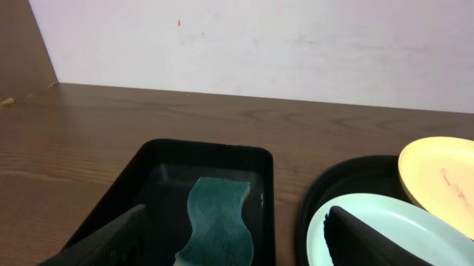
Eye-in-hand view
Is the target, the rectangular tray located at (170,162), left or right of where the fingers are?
left
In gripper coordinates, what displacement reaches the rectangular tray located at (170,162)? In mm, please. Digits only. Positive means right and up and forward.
(-106, -135, 246)
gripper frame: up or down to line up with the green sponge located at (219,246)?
down
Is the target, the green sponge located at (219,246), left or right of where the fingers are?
left
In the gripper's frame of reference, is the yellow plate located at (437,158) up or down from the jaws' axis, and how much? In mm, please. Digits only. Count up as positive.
-120
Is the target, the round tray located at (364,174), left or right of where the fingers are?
right
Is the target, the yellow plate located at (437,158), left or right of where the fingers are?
right
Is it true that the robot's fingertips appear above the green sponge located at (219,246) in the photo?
yes
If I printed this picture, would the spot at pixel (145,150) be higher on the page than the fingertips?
yes
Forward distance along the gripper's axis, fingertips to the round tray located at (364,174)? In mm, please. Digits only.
233
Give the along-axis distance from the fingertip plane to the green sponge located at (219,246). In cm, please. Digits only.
9
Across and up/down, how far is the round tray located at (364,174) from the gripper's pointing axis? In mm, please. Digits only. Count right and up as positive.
(195, -147)
